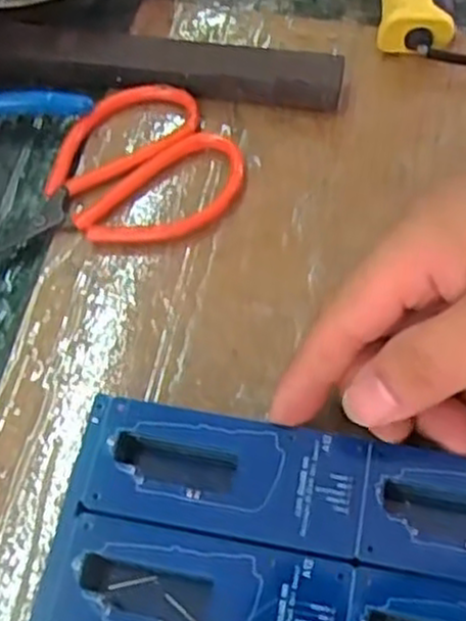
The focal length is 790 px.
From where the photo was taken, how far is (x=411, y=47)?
0.35m

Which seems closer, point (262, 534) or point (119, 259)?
point (262, 534)

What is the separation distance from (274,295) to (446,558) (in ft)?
0.38

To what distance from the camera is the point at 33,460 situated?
0.937 feet

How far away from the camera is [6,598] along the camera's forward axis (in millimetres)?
265

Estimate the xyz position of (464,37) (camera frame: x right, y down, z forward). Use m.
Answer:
(0.107, -0.126, 0.363)

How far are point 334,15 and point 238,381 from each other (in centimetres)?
19.2

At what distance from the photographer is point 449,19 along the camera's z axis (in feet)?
1.13

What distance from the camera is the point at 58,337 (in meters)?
0.31

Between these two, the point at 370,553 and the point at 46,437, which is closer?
the point at 370,553

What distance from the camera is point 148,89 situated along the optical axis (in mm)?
350

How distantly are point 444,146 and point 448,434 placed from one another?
0.452ft

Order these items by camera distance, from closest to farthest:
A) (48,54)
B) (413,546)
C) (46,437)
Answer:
(413,546) < (46,437) < (48,54)

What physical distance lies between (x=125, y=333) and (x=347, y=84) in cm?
15.5

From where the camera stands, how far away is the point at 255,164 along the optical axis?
1.108ft

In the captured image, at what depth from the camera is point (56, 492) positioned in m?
0.28

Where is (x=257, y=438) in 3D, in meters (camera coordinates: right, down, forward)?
(0.008, 0.043, 0.267)

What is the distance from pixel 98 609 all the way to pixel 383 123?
23.2 cm

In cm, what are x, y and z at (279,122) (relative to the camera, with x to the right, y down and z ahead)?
(2.1, -8.3, 34.9)

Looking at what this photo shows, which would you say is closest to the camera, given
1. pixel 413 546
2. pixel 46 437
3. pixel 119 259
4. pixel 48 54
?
pixel 413 546

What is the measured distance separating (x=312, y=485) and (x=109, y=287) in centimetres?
11.5

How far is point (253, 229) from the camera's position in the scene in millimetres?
324

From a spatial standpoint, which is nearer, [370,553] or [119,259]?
[370,553]
